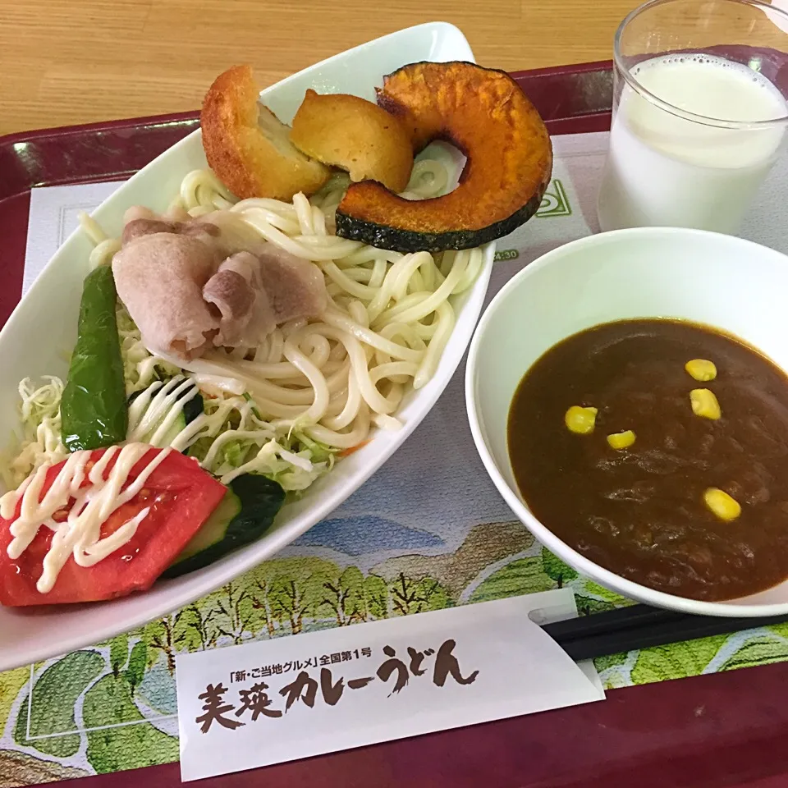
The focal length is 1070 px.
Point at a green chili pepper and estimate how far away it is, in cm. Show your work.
Position in the image: (96, 372)
Endpoints: (91, 447), (101, 267)
Apparent size = √((101 - 91)² + (447 - 267)²) = 180 px
Physical size ≈ 6.3 cm
Depth = focal length · physical size / apparent size = 1070 · 6.3 / 180 = 37.5 cm
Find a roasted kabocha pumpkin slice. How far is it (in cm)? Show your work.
Position in the image: (484, 172)
Endpoints: (386, 248), (517, 85)
Apparent size = √((517 - 386)² + (248 - 85)²) = 209 px
Physical size ≈ 7.9 cm
Depth = focal length · physical size / apparent size = 1070 · 7.9 / 209 = 40.4 cm
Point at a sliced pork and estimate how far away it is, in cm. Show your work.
Position in the image: (209, 283)
Endpoints: (112, 270), (326, 300)
Apparent size = √((326 - 112)² + (300 - 270)²) = 216 px
Physical size ≈ 7.7 cm
Depth = focal length · physical size / apparent size = 1070 · 7.7 / 216 = 38.1 cm
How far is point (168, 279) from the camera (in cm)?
37.2
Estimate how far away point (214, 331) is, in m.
0.38
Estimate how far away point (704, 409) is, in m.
0.35
